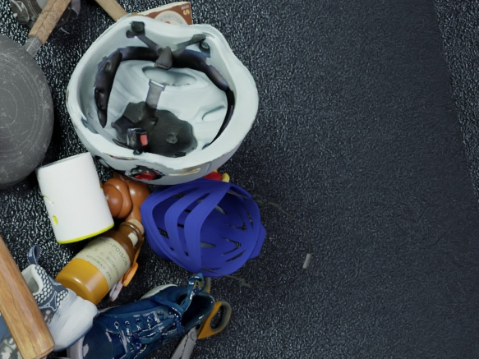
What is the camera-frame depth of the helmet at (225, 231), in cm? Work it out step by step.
Opposite edges: (142, 219), (309, 241)
Real span parallel to the image plane ≈ 25.0 cm
Apparent span = √((309 − 142)² + (241 − 219)²) = 168 px
Focal length ≈ 750 px
Distance = focal length × real span / apparent span = 750 × 25.0 / 168 = 111.6 cm
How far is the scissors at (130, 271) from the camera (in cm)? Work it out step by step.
Opposite edges: (142, 244), (110, 298)
Real span parallel to the image plane ≈ 9.6 cm
Apparent span = √((142 − 110)² + (298 − 244)²) = 63 px
Distance = focal length × real span / apparent span = 750 × 9.6 / 63 = 114.3 cm
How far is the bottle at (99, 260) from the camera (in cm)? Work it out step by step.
Opposite edges: (140, 221), (73, 291)
Real span parallel to the image plane ≈ 13.6 cm
Apparent span = √((140 − 73)² + (291 − 221)²) = 97 px
Distance = focal length × real span / apparent span = 750 × 13.6 / 97 = 105.2 cm
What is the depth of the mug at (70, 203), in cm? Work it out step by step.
Opposite edges: (61, 159), (87, 239)
Real span parallel to the image plane ≈ 11.5 cm
Apparent span = √((87 − 61)² + (239 − 159)²) = 84 px
Distance = focal length × real span / apparent span = 750 × 11.5 / 84 = 102.7 cm
